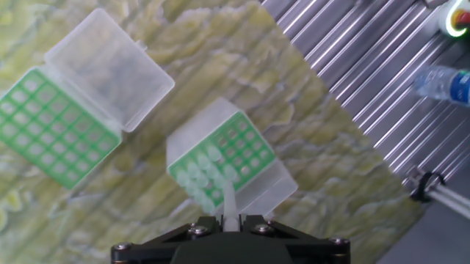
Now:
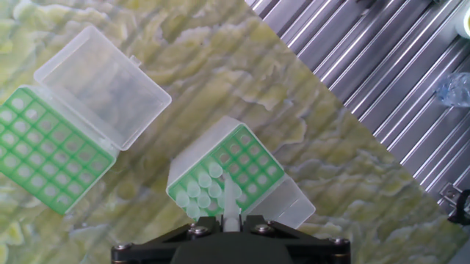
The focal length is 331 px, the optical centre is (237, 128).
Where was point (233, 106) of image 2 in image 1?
[227, 88]
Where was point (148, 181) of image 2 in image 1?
[144, 155]
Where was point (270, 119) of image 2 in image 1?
[262, 101]
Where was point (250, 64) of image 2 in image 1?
[247, 47]
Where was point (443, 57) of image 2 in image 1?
[424, 50]
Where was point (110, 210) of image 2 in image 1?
[106, 180]
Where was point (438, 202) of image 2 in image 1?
[403, 181]
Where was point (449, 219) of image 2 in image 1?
[410, 197]
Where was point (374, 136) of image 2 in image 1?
[353, 120]
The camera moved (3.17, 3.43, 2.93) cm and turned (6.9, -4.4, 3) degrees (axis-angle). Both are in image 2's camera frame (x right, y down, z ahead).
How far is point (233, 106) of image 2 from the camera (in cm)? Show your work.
Same point in image 1: (227, 88)
Lens distortion: small
With the camera's turn undone = (227, 88) rotated by (-6.9, 4.4, -3) degrees = (251, 128)
Parallax in y = 128 - 106 = 22 px
Pixels from centre = 128 - 128 = 0 px
Depth = (focal length * move down - pixels from centre * move ahead) / parallax = (331 * 3.43 - 0 * 2.93) / 22 = (1135.33 - 0) / 22 = 1135.33 / 22 = 51.6 cm
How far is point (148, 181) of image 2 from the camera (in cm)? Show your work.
Same point in image 1: (144, 155)
Lens distortion: small
With the camera's turn undone = (144, 155) rotated by (-6.9, 4.4, -3) degrees = (172, 199)
Parallax in x = 172 - 148 = 24 px
Pixels from centre = 172 - 237 = -65 px
Depth = (focal length * move right - pixels from centre * move ahead) / parallax = (331 * 3.17 - (-65) * 2.93) / 24 = (1049.27 - (-190.45)) / 24 = 1239.72 / 24 = 51.7 cm
